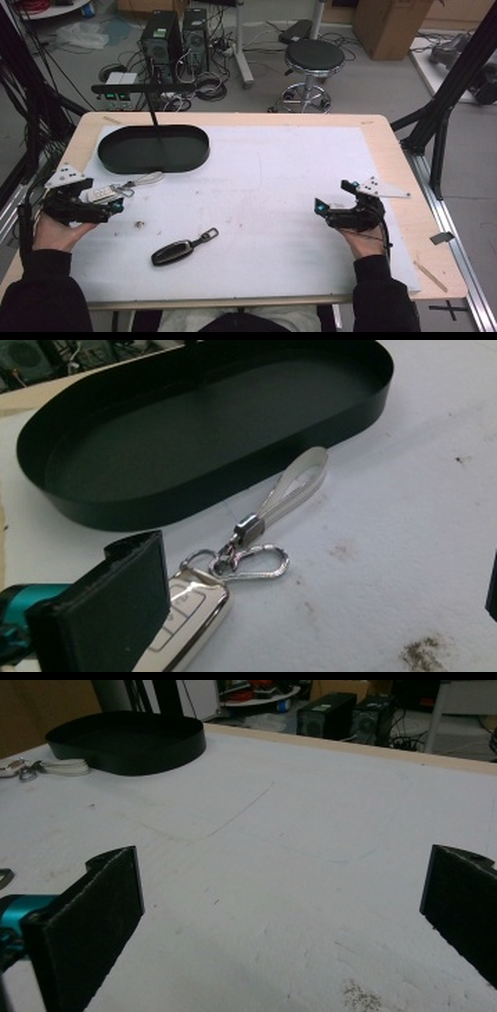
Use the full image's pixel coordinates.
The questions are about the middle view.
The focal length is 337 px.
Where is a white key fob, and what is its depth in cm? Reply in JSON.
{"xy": [174, 640], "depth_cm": 15.9}
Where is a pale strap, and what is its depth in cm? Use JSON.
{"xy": [291, 492], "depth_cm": 21.8}
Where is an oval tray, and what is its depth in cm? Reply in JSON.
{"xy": [197, 433], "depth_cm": 27.1}
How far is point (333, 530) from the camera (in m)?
0.216
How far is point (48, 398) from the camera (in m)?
0.338
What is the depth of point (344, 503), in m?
0.230
